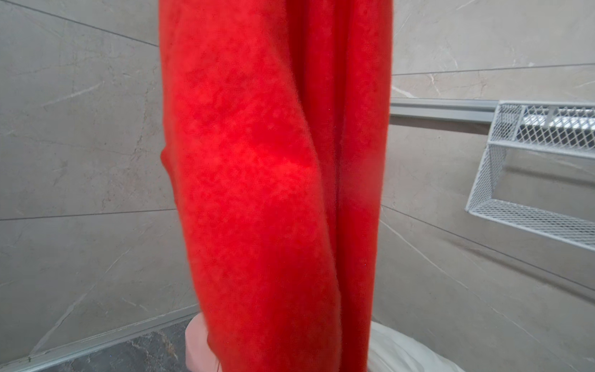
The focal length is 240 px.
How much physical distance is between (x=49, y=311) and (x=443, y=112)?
72.4 centimetres

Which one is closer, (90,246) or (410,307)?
(90,246)

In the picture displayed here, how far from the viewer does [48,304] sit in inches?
13.98

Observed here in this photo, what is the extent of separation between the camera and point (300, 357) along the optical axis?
0.068 m

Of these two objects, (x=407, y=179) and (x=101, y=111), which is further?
(x=407, y=179)

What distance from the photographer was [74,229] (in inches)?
14.00

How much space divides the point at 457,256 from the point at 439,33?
0.372 meters

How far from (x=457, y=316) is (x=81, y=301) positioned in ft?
2.157

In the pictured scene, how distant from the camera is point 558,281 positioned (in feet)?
1.140

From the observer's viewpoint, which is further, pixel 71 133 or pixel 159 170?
pixel 159 170

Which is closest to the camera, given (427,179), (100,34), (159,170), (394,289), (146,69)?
(100,34)

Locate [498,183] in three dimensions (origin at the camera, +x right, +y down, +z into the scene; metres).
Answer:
(0.309, -0.002, 0.392)

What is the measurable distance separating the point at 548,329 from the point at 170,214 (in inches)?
24.34

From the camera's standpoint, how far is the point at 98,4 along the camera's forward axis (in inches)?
12.43

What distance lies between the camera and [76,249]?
36.3cm

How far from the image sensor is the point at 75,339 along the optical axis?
38.8 cm

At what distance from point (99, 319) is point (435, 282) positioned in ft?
2.055

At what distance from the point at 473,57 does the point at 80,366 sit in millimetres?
745

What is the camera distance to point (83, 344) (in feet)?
1.272

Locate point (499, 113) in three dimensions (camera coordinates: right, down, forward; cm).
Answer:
(23.3, -7.8, 29.8)

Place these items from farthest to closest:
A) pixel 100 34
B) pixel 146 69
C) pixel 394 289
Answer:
pixel 394 289 → pixel 146 69 → pixel 100 34

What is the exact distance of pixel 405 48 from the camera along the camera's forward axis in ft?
1.652

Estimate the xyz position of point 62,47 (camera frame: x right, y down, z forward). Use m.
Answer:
(-0.308, -0.170, 0.303)
